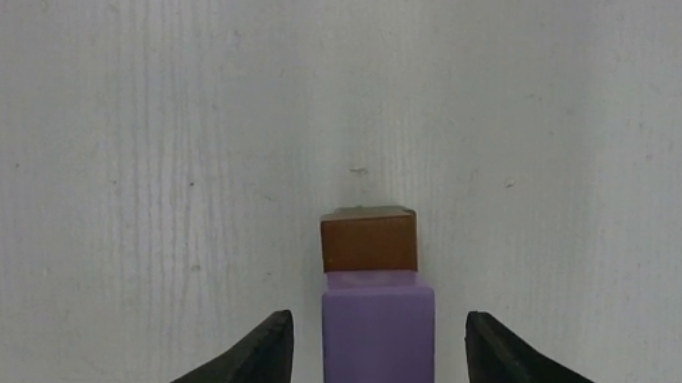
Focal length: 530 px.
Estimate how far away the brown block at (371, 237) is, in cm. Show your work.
Actual size ~ 3.0 cm
Edges: (322, 239), (416, 237)
Size in pixels = sqrt((416 - 322)**2 + (239 - 237)**2) = 94 px
Depth = focal length * actual size / size in pixels = 530 * 3.0 / 94 = 16.9 cm
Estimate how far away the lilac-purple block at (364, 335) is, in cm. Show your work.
Actual size ~ 3.0 cm
Edges: (324, 335), (433, 335)
Size in pixels = 433 - 324 = 109 px
Depth = focal length * actual size / size in pixels = 530 * 3.0 / 109 = 14.6 cm
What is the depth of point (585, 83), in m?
0.229
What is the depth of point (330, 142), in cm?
21.9
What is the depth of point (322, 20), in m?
0.212
